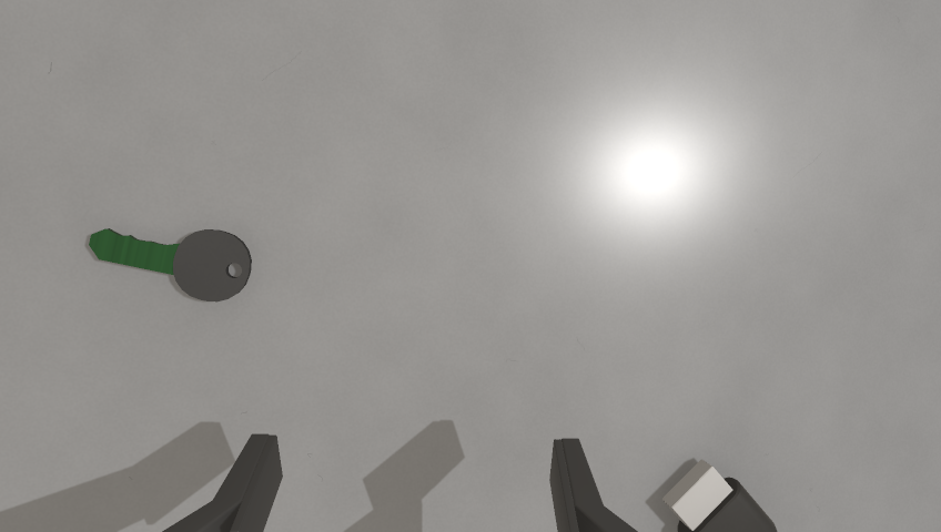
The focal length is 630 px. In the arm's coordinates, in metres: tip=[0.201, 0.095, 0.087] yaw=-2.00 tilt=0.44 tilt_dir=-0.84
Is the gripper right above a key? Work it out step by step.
Key: at (183, 259)
Going straight down, the gripper lands at: (404, 418)
Offset right in the image ≈ -0.058 m
Offset up in the image ≈ 0.045 m
Image right, in the arm's axes = (cos(yaw), sin(yaw)) = (cos(-2.00), sin(-2.00)) = (-0.416, -0.909)
Image up, in the arm's axes = (-sin(yaw), cos(yaw)) = (0.909, -0.416)
Move = offset right × image right + offset up × image up = -0.058 × (-0.416, -0.909) + 0.045 × (0.909, -0.416) = (0.065, 0.034) m
Target = tip + move = (0.201, 0.095) + (0.065, 0.034) = (0.266, 0.129) m
Distance to move = √(0.065² + 0.034²) = 0.073 m
Lined up (within 0.02 m)? 0.073 ≥ 0.02, so no
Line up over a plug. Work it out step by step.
Plug: at (715, 503)
Going straight down, the gripper lands at: (404, 418)
Offset right in the image ≈ 0.094 m
Offset up in the image ≈ -0.028 m
Image right, in the arm's axes = (cos(yaw), sin(yaw)) = (cos(-2.00), sin(-2.00)) = (-0.416, -0.909)
Image up, in the arm's axes = (-sin(yaw), cos(yaw)) = (0.909, -0.416)
Move = offset right × image right + offset up × image up = 0.094 × (-0.416, -0.909) + (-0.028) × (0.909, -0.416) = (-0.065, -0.074) m
Target = tip + move = (0.201, 0.095) + (-0.065, -0.074) = (0.136, 0.021) m
Distance to move = √((-0.065)² + (-0.074)²) = 0.098 m
Already lined up (within 0.02 m)? 0.098 ≥ 0.02, so no
